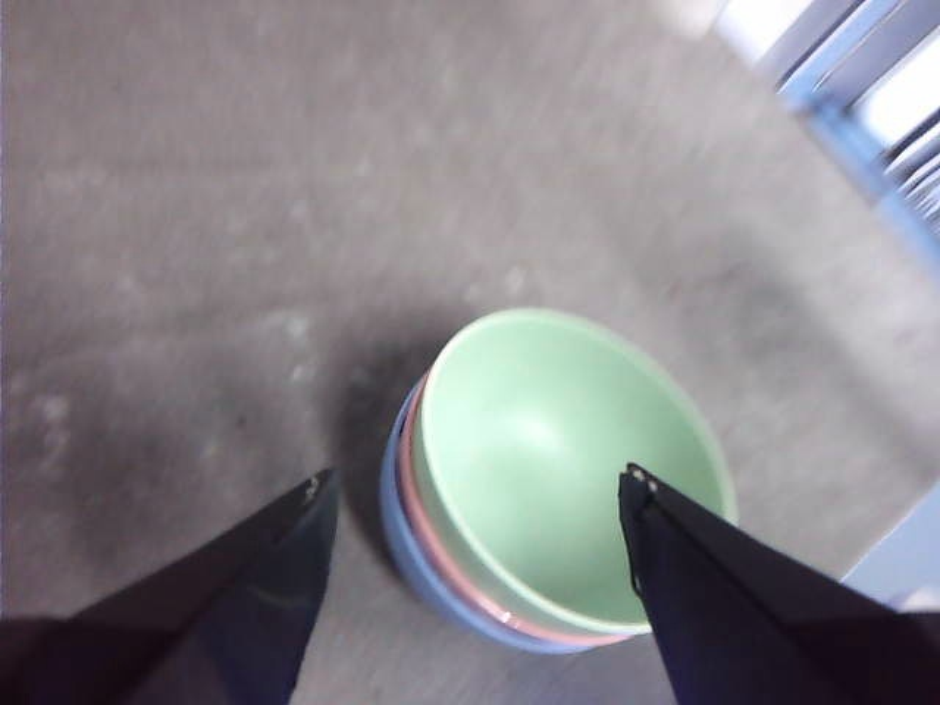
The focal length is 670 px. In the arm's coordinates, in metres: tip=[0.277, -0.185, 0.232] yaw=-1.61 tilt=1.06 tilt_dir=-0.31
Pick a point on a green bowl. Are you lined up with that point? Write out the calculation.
Green bowl: at (567, 457)
Where the gripper would land if lowered straight down: (265, 690)
Offset right in the picture ≈ 0.136 m
Offset up in the picture ≈ 0.120 m
Picture right, in the arm's axes = (cos(yaw), sin(yaw)) = (cos(-1.61), sin(-1.61)) = (-0.039, -0.999)
Picture up, in the arm's axes = (-sin(yaw), cos(yaw)) = (0.999, -0.039)
Move = offset right * picture right + offset up * picture up = 0.136 * (-0.039, -0.999) + 0.120 * (0.999, -0.039) = (0.115, -0.141) m
Target = tip + move = (0.277, -0.185) + (0.115, -0.141) = (0.392, -0.326) m
Length of the move = sqrt(0.115^2 + (-0.141)^2) = 0.182 m
Lined up (within 0.02 m)? 0.182 >= 0.02, so no
